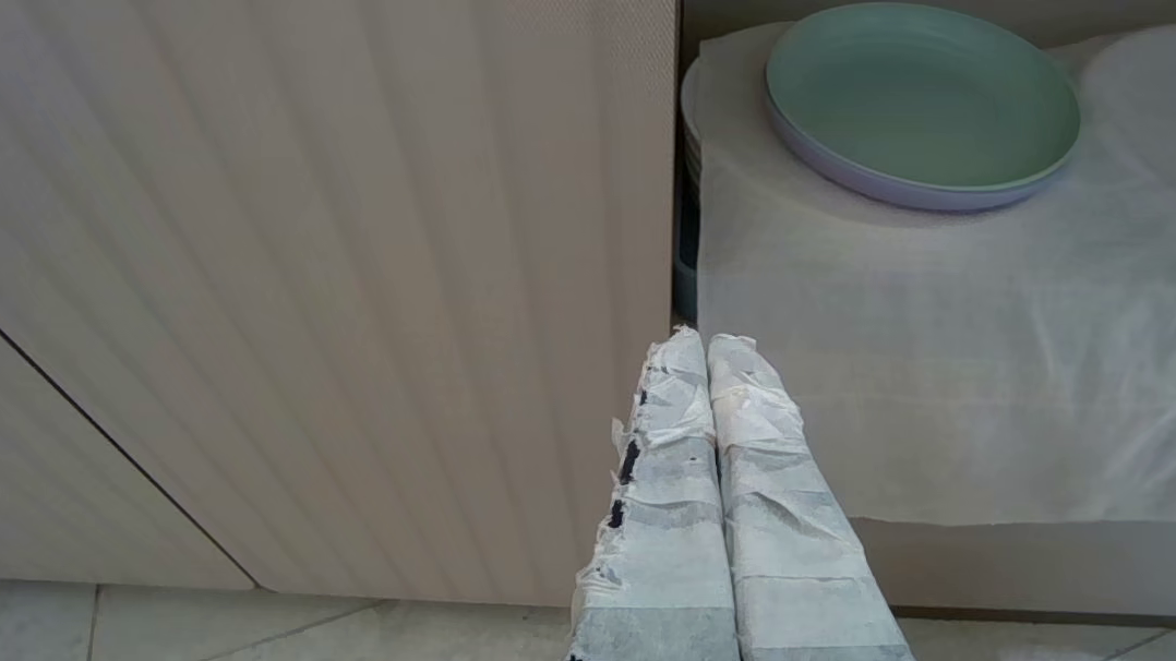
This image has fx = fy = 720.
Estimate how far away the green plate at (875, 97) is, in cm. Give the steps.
True size ≈ 19.5 cm
Endpoints: (764, 74), (1075, 141)
Size in the image = √((1075 − 764)² + (141 − 74)²) = 318 px
Distance = focal length × true size / size in the image = 720 × 19.5 / 318 = 44.2 cm
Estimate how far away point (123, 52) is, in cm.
28.1
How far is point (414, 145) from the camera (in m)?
0.308
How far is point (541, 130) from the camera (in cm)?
30.0
